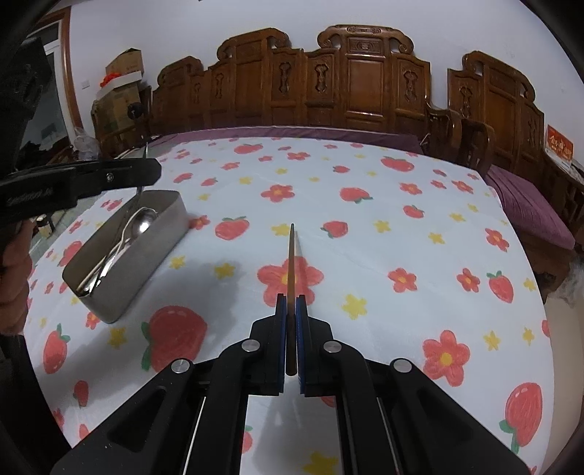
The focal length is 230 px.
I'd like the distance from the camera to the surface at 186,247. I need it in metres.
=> around 0.287 m
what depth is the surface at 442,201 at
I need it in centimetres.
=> around 32.9 cm
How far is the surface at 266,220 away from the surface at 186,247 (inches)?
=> around 4.7 in
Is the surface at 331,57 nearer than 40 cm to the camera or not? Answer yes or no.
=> no
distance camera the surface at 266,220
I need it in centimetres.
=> around 31.4 cm
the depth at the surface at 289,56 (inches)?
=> around 37.7 in
